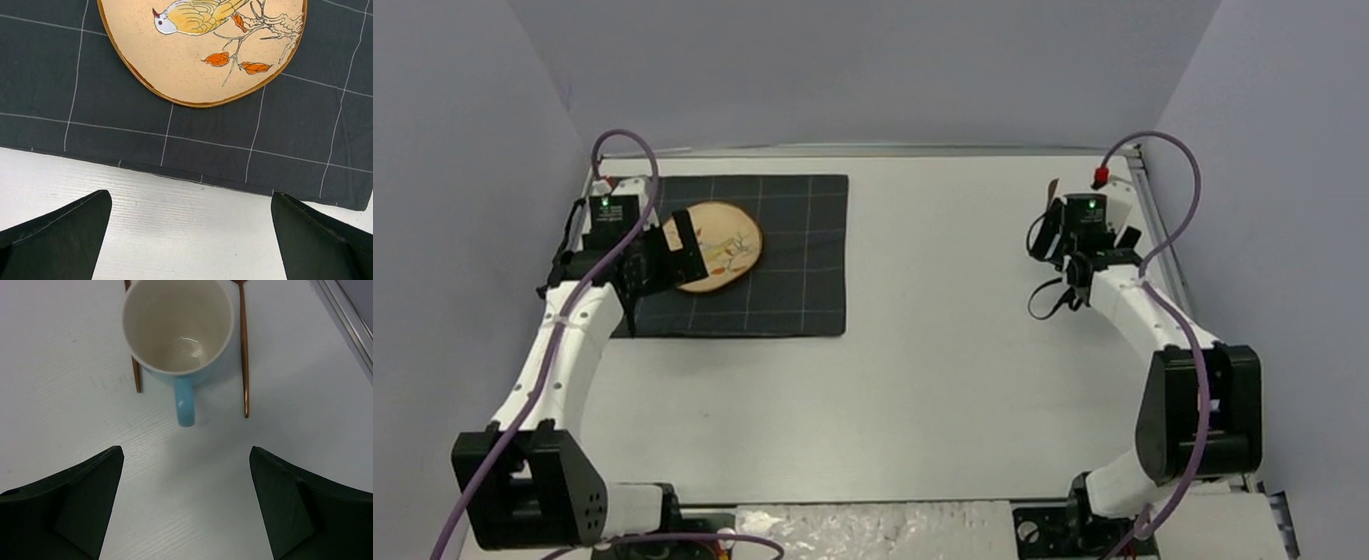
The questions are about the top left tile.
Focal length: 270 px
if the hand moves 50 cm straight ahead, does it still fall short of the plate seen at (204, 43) no
